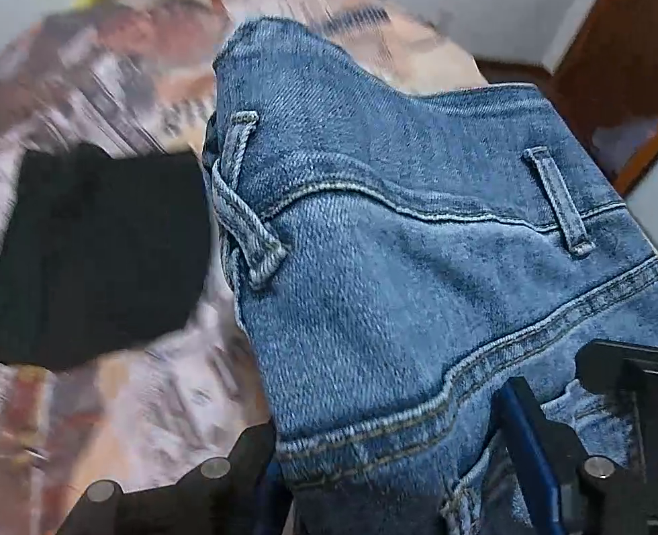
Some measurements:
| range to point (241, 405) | 25.9 cm |
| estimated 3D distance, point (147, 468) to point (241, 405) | 8.9 cm |
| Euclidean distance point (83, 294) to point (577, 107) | 231.8 cm |
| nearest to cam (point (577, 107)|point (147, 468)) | Point (147, 468) |
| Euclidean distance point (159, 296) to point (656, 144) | 148.4 cm |
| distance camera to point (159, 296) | 34.0 cm |
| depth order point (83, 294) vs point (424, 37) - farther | Point (424, 37) |
